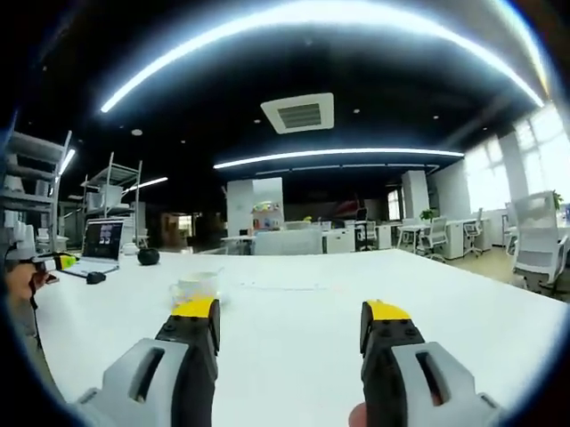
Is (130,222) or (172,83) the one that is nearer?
(172,83)

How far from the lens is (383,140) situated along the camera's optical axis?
130.51 inches

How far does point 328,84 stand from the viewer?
190.4 centimetres

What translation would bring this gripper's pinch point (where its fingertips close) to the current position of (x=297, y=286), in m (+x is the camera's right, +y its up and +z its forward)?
(0.011, -0.158, 0.399)

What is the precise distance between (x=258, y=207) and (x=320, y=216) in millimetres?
1851

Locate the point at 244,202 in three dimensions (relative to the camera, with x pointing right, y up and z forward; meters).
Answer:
(-1.348, 0.366, 5.538)

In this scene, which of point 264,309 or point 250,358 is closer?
point 250,358

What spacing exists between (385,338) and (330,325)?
27.3 centimetres

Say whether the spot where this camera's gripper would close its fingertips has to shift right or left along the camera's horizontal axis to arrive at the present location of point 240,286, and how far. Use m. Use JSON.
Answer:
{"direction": "left", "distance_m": 0.163}

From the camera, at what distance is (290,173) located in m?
5.358

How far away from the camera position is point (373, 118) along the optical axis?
258.7 centimetres

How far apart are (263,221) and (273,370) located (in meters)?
4.092

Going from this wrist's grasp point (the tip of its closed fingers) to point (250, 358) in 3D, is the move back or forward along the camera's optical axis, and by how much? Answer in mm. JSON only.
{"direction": "forward", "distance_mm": 72}

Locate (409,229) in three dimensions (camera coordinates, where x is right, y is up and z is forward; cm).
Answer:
(243.6, -29.6, 326.8)

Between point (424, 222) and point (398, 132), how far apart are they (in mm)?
2264

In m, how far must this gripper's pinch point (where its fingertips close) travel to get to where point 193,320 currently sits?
0.080

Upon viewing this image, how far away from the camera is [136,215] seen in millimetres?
2096

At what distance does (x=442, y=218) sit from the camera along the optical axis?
8.855 ft

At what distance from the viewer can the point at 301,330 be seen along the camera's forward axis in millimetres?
282

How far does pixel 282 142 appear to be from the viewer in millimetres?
3494

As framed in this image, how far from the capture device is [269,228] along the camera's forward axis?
4.206 m

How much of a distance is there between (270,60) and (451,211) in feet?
19.192

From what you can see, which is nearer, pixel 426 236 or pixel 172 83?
pixel 172 83

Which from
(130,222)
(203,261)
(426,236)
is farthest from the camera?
(426,236)

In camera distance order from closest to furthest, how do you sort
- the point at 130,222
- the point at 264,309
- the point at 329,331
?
the point at 329,331 < the point at 264,309 < the point at 130,222

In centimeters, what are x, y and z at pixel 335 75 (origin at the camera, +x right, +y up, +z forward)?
(53.9, 164.2, 171.9)

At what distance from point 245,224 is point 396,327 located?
560.6 cm
